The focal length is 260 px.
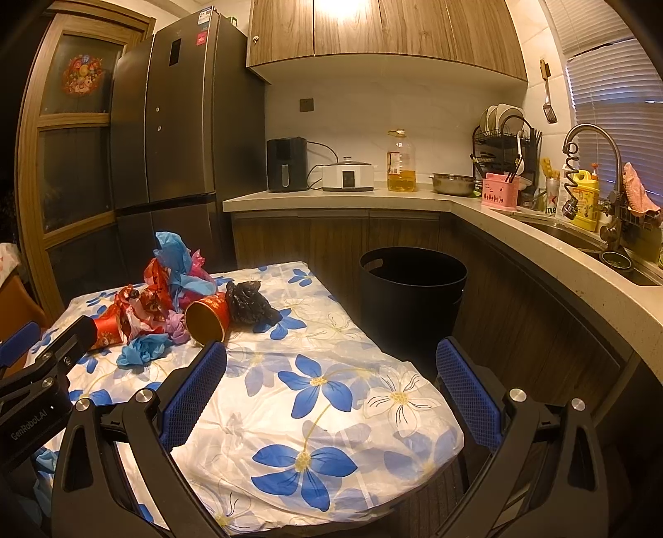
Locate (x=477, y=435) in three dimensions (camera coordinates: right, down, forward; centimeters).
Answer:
(5.3, 5.9, 6.6)

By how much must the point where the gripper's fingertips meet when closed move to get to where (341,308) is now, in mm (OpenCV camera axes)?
(21, 39, 384)

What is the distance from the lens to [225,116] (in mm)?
954

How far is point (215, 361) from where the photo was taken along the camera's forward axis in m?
0.10

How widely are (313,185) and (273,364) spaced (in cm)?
128.0

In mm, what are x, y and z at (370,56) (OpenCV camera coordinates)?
(204, -1077, 936)

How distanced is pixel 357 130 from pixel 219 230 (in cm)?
99.1

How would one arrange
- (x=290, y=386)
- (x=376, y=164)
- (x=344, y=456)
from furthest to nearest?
(x=376, y=164)
(x=290, y=386)
(x=344, y=456)

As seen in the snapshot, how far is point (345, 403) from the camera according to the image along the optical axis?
0.918 ft

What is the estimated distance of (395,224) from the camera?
1.02m

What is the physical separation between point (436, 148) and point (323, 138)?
0.70 metres

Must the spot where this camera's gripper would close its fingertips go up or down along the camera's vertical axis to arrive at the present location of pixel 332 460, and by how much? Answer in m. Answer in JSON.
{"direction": "down", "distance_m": 0.163}

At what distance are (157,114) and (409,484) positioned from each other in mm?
1419

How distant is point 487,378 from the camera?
3.00 inches

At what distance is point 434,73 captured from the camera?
1.06 m

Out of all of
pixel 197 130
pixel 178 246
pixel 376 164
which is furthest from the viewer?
pixel 376 164

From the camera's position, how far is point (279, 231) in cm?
109.3

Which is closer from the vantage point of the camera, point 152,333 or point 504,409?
point 504,409

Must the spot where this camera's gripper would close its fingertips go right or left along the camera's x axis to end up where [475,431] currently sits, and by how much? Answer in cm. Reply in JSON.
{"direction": "right", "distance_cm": 5.2}

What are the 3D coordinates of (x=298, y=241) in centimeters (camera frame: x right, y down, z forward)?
(-13.6, -13.0, 109.9)

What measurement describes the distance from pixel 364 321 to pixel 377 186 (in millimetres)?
1089

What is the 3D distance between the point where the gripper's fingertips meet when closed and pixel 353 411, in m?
0.19

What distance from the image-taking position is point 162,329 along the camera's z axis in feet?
1.11

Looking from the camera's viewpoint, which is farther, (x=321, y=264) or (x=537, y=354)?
(x=321, y=264)

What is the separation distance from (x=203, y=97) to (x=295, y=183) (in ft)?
2.20

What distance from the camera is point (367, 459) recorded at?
8.46 inches

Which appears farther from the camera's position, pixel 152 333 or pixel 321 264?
pixel 321 264
